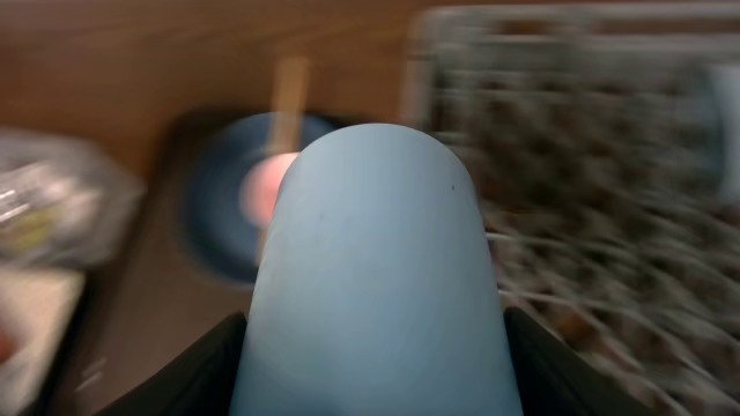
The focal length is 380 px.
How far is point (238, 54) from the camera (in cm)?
55.3
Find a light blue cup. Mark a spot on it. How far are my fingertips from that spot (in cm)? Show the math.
Where the fingertips would meet: pixel (365, 343), depth ≈ 9.5 cm
Light blue cup: pixel (376, 266), depth ≈ 7.6 cm
Forward = object depth - fingertip depth = 7.6 - 9.5 = -1.9 cm
Right of the fingertips ≈ 0.2 cm
Down from the fingertips ≈ -2.3 cm
Straight-line distance = √(forward² + right² + down²) = √((-1.9)² + 0.2² + (-2.3)²) = 3.0 cm
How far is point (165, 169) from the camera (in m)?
0.50
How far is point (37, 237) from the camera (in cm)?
48.5
